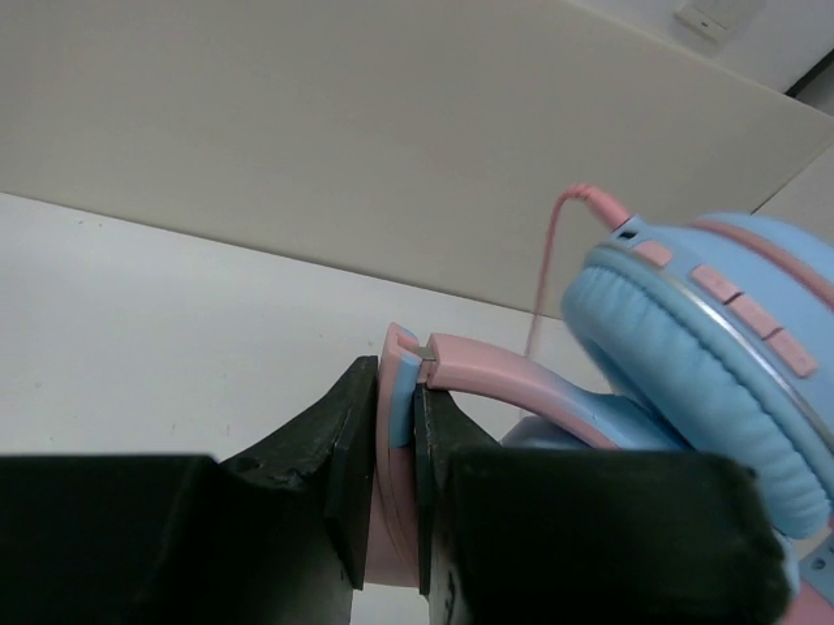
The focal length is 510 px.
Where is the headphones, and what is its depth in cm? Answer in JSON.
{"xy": [701, 318], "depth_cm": 10.4}
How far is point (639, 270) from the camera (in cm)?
11.4
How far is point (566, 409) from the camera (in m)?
0.119
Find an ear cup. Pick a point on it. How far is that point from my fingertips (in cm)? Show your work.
Where the fingertips would meet: at (396, 374), depth ≈ 14.9 cm
Ear cup: at (658, 345), depth ≈ 10.8 cm
Forward = object depth − fingertip depth = 10.8 − 14.9 = -4.1 cm
Right of the fingertips ≈ 5.7 cm
Down from the fingertips ≈ -1.1 cm
Total distance = √(forward² + right² + down²) = √((-4.1)² + 5.7² + (-1.1)²) = 7.1 cm
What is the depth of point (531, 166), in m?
0.753
